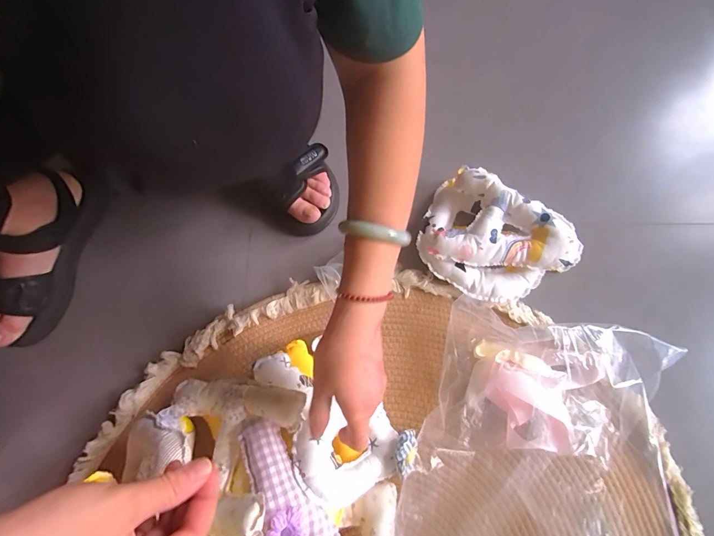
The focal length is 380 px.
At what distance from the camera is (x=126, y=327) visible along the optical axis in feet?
1.902

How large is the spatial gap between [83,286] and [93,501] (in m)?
0.467

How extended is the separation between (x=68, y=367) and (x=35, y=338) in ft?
0.196

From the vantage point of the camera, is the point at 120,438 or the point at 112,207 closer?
the point at 120,438

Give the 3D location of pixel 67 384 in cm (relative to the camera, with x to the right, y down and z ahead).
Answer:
(-39.6, 16.1, 56.8)

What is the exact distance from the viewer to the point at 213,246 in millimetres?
597

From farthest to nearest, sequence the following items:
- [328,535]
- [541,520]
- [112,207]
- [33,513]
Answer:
1. [112,207]
2. [541,520]
3. [328,535]
4. [33,513]

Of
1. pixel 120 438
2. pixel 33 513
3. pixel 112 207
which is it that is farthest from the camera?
pixel 112 207

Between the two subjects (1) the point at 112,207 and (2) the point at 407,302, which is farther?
(1) the point at 112,207

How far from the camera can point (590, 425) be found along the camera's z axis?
0.463 metres

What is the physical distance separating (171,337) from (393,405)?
325 millimetres

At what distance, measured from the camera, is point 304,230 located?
0.582m

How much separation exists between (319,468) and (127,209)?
0.469m

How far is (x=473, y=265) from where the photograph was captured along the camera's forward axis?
50.7 centimetres

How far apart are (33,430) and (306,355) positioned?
0.378 metres

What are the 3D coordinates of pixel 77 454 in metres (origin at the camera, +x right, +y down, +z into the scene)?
(-0.349, 0.236, 0.519)

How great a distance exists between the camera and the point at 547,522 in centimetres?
44.8

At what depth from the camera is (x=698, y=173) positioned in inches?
22.91

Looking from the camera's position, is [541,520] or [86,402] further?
[86,402]

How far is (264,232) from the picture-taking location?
59.0 centimetres

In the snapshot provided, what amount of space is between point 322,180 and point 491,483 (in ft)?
1.529

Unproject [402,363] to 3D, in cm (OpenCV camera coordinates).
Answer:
(6.5, 13.2, 52.1)

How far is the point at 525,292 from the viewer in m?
0.510
